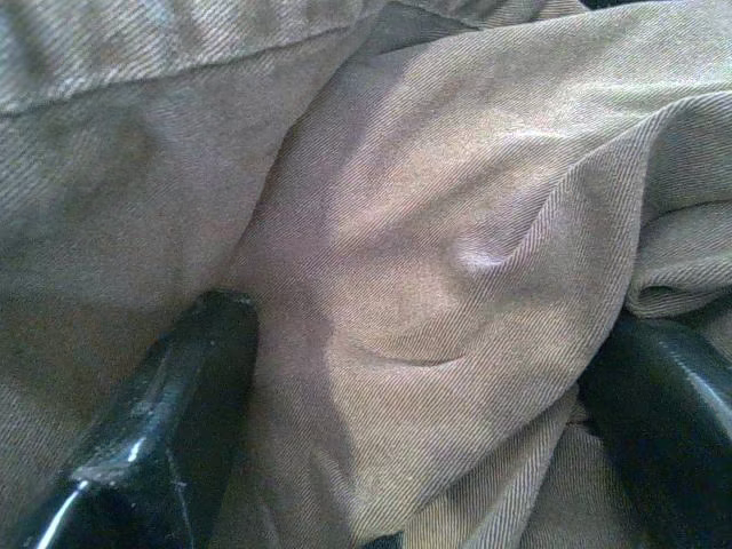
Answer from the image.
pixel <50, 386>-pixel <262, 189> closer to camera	Pixel <50, 386>
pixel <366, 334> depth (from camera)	8.8 cm
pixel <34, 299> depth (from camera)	6.8 cm
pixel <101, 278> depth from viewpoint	7.2 cm
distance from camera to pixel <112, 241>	6.9 cm
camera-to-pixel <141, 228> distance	7.1 cm
